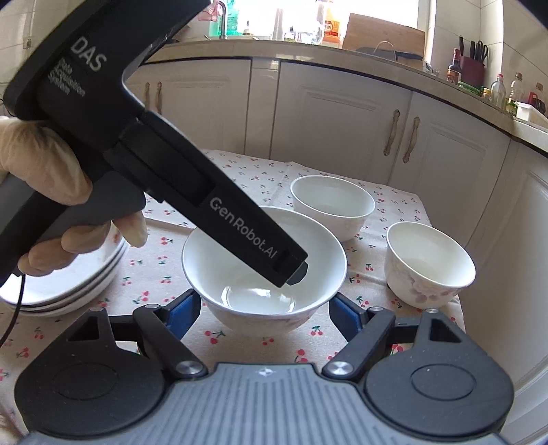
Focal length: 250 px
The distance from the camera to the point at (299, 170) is 0.494 m.
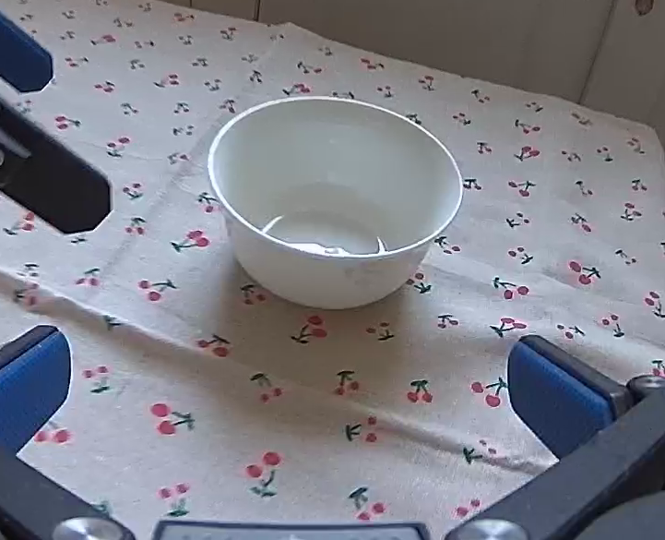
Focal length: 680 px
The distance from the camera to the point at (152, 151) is 0.366 m.
